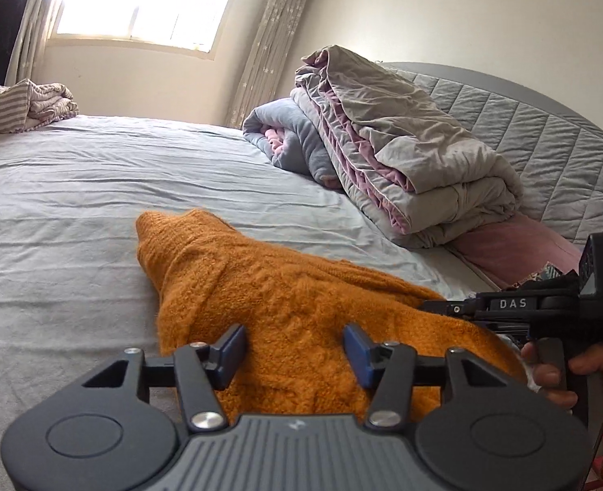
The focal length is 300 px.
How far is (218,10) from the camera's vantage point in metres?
1.84

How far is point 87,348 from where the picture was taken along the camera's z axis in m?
0.18

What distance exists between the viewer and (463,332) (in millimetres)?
177

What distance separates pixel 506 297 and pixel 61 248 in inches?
17.60

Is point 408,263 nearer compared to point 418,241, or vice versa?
point 408,263

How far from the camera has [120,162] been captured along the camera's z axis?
1.927ft

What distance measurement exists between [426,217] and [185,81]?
2.19 meters

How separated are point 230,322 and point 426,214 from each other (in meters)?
0.55

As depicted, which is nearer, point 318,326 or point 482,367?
point 482,367

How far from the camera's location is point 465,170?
61.5 cm

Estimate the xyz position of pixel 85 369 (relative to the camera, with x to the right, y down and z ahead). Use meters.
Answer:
(-0.161, 0.090, 0.170)

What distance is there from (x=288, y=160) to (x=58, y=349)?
0.84 m

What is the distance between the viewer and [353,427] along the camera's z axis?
2.23 inches

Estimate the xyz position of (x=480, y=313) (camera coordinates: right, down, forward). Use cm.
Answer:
(14.0, 5.1, 20.2)

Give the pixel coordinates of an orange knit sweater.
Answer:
(284,304)

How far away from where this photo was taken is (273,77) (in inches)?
86.20

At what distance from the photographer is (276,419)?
0.06m

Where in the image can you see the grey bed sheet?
[77, 182]

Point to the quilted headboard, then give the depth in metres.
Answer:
(544, 149), 0.772 metres

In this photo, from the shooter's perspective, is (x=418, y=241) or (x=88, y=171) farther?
(x=418, y=241)
